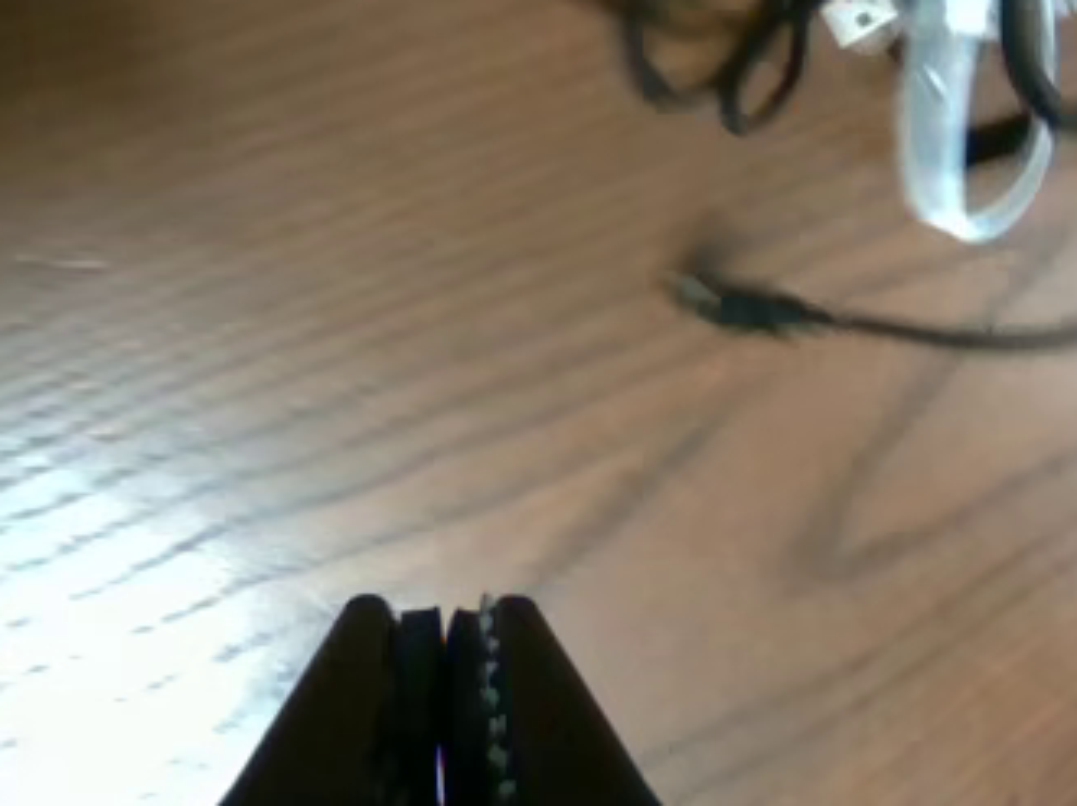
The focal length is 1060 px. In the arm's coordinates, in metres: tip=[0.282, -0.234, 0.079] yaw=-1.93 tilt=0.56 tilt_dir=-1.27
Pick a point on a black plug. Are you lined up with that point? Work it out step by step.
Black plug: pixel (729, 298)
Spot straight below the gripper: (197, 426)
Error right in the image ≈ 0.108 m
Error up in the image ≈ 0.016 m
Image right, in the arm's axes = (cos(yaw), sin(yaw)) = (cos(-1.93), sin(-1.93)) = (-0.352, -0.936)
Image up, in the arm's axes = (-sin(yaw), cos(yaw)) = (0.936, -0.352)
Move = error right × image right + error up × image up = 0.108 × (-0.352, -0.936) + 0.016 × (0.936, -0.352) = (-0.023, -0.107) m
Target = tip + move = (0.282, -0.234) + (-0.023, -0.107) = (0.259, -0.341) m
Length of the move = √((-0.023)² + (-0.107)²) = 0.109 m
Lined up (within 0.02 m)? 0.109 ≥ 0.02, so no
